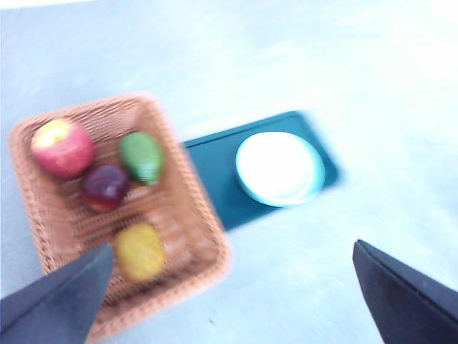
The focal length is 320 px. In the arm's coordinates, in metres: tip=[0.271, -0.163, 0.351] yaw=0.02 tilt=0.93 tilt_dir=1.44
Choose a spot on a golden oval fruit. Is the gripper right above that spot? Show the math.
Golden oval fruit: pixel (139, 251)
Going straight down, the gripper lands at: (185, 337)
Offset right in the image ≈ -0.063 m
Offset up in the image ≈ 0.083 m
Image right, in the arm's axes = (cos(yaw), sin(yaw)) = (cos(0.02), sin(0.02)) = (1.000, 0.020)
Image up, in the arm's axes = (-sin(yaw), cos(yaw)) = (-0.020, 1.000)
Move = offset right × image right + offset up × image up = -0.063 × (1.000, 0.020) + 0.083 × (-0.020, 1.000) = (-0.065, 0.082) m
Goal = tip + move = (0.271, -0.163) + (-0.065, 0.082) = (0.206, -0.081) m
Length of the move = √((-0.065)² + 0.082²) = 0.105 m
Lined up (within 0.02 m)? 0.105 ≥ 0.02, so no
